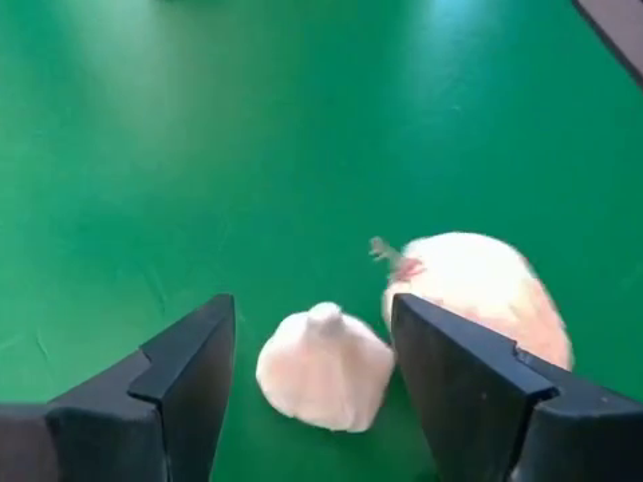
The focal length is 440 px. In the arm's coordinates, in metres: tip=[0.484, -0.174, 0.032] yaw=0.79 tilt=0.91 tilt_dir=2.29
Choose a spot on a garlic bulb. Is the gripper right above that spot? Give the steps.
Garlic bulb: pixel (322, 382)
Where the gripper would land: (315, 322)
Offset right in the picture ≈ 0.003 m
Offset up in the picture ≈ -0.011 m
Picture right, in the arm's axes = (cos(yaw), sin(yaw)) = (cos(0.79), sin(0.79)) = (0.704, 0.710)
Picture up, in the arm's axes = (-sin(yaw), cos(yaw)) = (-0.710, 0.704)
Move = offset right × picture right + offset up × picture up = 0.003 × (0.704, 0.710) + (-0.011) × (-0.710, 0.704) = (0.010, -0.006) m
Target = tip + move = (0.484, -0.174) + (0.010, -0.006) = (0.494, -0.180) m
Length of the move = √(0.010² + (-0.006)²) = 0.012 m
Lined up (within 0.02 m)? 0.012 < 0.02, so yes
